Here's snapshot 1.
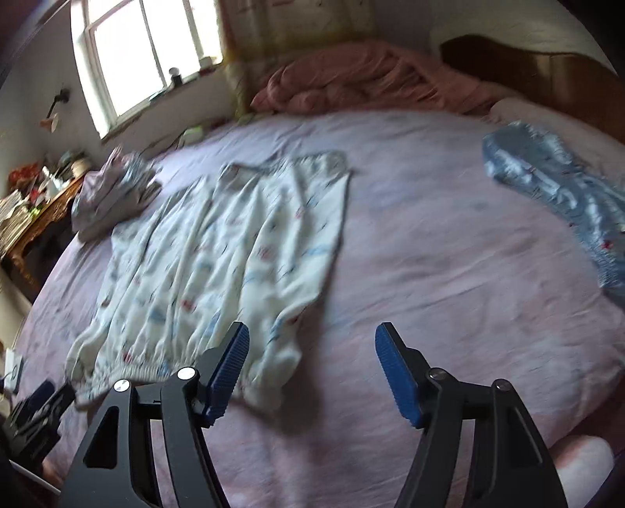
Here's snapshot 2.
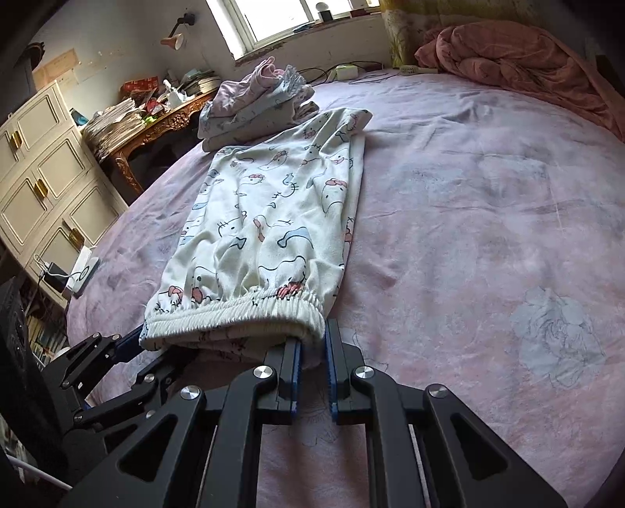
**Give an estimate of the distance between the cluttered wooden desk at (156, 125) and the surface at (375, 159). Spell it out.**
One hundred twenty-two centimetres

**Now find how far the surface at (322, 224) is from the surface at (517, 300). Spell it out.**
Fifteen centimetres

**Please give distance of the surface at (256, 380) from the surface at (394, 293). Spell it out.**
Ten centimetres

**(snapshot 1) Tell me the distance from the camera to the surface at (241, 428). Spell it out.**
Twelve centimetres

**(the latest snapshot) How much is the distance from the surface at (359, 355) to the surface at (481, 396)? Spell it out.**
Seven centimetres

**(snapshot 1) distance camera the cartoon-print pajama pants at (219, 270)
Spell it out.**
Twenty-four centimetres

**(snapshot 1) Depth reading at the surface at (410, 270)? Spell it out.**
Nineteen centimetres

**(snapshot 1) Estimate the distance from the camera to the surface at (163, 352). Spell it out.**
Seventeen centimetres

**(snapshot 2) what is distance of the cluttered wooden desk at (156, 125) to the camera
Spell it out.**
Eighty-nine centimetres

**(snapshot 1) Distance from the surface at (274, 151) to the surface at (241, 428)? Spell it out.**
Fifty-two centimetres

